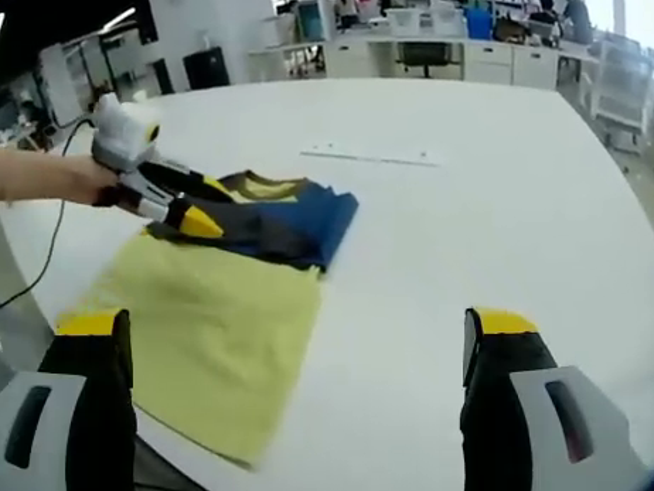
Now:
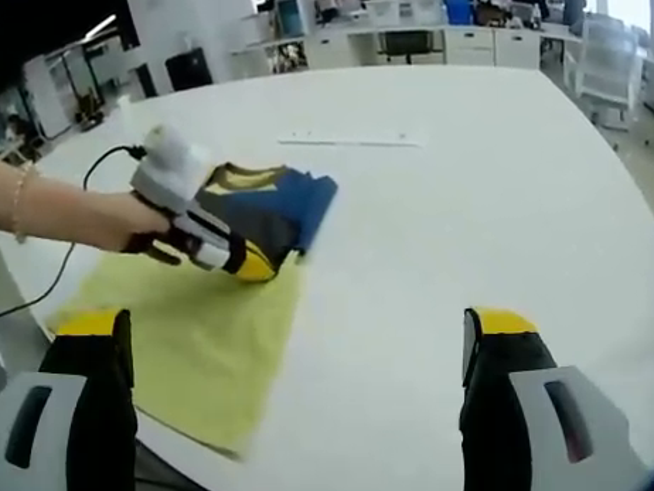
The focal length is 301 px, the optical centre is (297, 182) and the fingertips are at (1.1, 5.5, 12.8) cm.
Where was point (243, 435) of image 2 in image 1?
[256, 445]
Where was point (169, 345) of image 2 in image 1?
[181, 353]
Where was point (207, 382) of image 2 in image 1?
[221, 393]
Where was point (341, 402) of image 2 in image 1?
[355, 417]
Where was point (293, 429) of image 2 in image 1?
[306, 441]
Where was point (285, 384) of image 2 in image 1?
[300, 397]
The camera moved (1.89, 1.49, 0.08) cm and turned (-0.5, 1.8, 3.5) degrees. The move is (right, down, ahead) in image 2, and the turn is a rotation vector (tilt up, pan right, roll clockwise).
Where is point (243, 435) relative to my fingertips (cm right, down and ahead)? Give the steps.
Match in image 1: (256, 445)
Lens distortion: too large to triangulate
Depth by eye ≈ 18.5 cm
Right of the camera ≈ -4.6 cm
Down from the camera ≈ 21.6 cm
Offset = (right, down, depth) − fingertips = (-4.6, 21.6, 18.5) − (1.1, 5.5, 12.8) = (-5.7, 16.1, 5.7) cm
If I closed now, would that point be between the fingertips? no
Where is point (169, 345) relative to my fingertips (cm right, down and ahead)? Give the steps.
Match in image 1: (181, 353)
Lens distortion: too large to triangulate
Depth by eye ≈ 27.7 cm
Right of the camera ≈ -14.3 cm
Down from the camera ≈ 18.3 cm
Offset = (right, down, depth) − fingertips = (-14.3, 18.3, 27.7) − (1.1, 5.5, 12.8) = (-15.4, 12.8, 14.9) cm
If I closed now, would that point be between the fingertips? no
